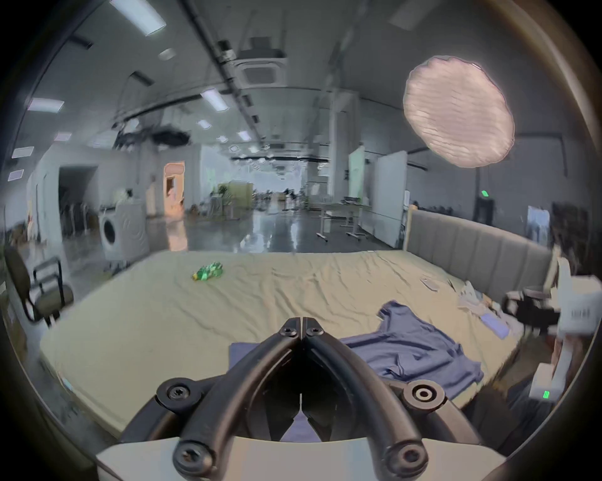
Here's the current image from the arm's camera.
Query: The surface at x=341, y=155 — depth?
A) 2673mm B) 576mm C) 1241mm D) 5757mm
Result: D
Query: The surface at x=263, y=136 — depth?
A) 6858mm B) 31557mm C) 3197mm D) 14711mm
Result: A
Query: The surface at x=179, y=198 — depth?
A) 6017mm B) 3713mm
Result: A
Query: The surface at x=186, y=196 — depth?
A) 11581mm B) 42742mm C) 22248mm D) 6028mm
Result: D
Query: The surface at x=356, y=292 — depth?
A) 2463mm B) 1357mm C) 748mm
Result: C
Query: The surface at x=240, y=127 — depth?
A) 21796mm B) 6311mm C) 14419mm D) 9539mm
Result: B
